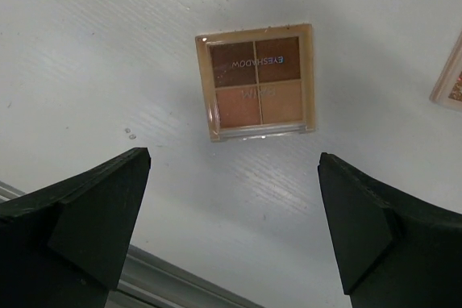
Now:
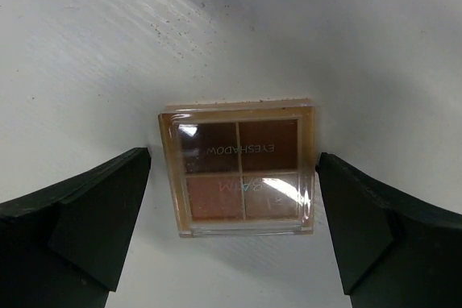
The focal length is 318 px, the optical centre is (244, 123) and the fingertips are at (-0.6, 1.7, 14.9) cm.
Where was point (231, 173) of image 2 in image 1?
[250, 84]
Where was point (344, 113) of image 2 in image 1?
[332, 32]
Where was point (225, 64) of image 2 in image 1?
out of view
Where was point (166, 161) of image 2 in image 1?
[201, 76]
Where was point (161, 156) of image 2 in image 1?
[197, 72]
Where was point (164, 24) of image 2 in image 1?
out of view
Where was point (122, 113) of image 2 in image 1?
[165, 41]
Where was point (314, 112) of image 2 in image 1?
[310, 29]
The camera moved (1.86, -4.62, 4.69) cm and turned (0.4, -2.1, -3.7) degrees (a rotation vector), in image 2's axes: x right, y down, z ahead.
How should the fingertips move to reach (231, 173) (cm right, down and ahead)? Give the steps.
Match in image 1: (250, 84)
Lens distortion: small
Corrected for the turn = (250, 84) rotated by (-0.4, 2.1, 3.7) degrees = (264, 87)
Parallax in y = 87 - 173 = -86 px
Pixels from centre = 87 - 123 = -36 px
Depth = (focal length * move down - pixels from centre * move ahead) / parallax = (318 * (-4.62) - (-36) * 4.69) / (-86) = (-1469.16 - (-168.84)) / (-86) = -1300.32 / (-86) = 15.1 cm
Right of the camera = (x - centre x) * depth / focal length = (231 - 244) * 15.1 / 318 = -0.6 cm
Down from the camera = (y - centre y) * depth / focal length = (173 - 123) * 15.1 / 318 = 2.4 cm
From the fingertips = (right, down, depth) - fingertips = (-0.6, 2.4, 15.1) - (-0.6, 1.7, 14.9) = (0.0, 0.7, 0.2) cm
Would closing now pinch that exact spot? yes
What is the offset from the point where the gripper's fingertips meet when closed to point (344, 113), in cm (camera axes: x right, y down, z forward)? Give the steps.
Match in image 1: (332, 32)
Lens distortion: small
Corrected for the turn = (332, 32) rotated by (-0.4, 2.1, 3.7) degrees = (350, 40)
Parallax in y = 40 - 113 = -73 px
Pixels from centre = 40 - 123 = -83 px
Depth = (focal length * move down - pixels from centre * move ahead) / parallax = (318 * (-4.62) - (-83) * 4.69) / (-73) = (-1469.16 - (-389.27)) / (-73) = -1079.89 / (-73) = 14.8 cm
Right of the camera = (x - centre x) * depth / focal length = (344 - 244) * 14.8 / 318 = 4.7 cm
Down from the camera = (y - centre y) * depth / focal length = (113 - 123) * 14.8 / 318 = -0.5 cm
From the fingertips = (right, down, depth) - fingertips = (4.7, -0.5, 14.8) - (-0.6, 1.7, 14.9) = (5.3, -2.2, -0.1) cm
Would closing now pinch that exact spot? no
